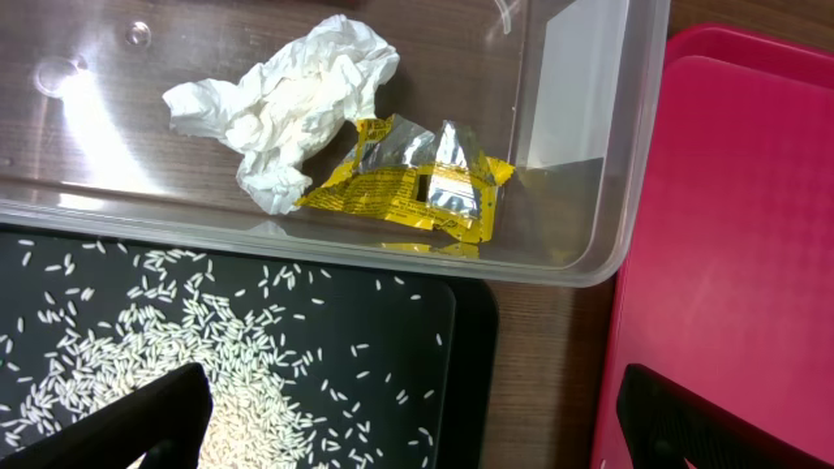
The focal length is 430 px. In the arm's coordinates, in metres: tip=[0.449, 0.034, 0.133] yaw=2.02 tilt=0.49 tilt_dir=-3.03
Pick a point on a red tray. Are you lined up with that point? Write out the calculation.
Red tray: pixel (722, 319)
Spot straight below the gripper: (372, 299)
Gap right in the picture ~ 0.232 m
Gap up in the picture ~ -0.019 m
Picture right, in the arm's axes = (cos(yaw), sin(yaw)) = (cos(2.02), sin(2.02)) = (-0.434, 0.901)
Picture up, in the arm's axes = (-sin(yaw), cos(yaw)) = (-0.901, -0.434)
Move = gap right * picture right + gap up * picture up = 0.232 * (-0.434, 0.901) + (-0.019) * (-0.901, -0.434) = (-0.084, 0.217) m
Goal = tip + move = (0.449, 0.034) + (-0.084, 0.217) = (0.365, 0.251) m
Length of the move = sqrt((-0.084)**2 + 0.217**2) = 0.233 m
Lined up (within 0.02 m)? 0.233 >= 0.02, so no
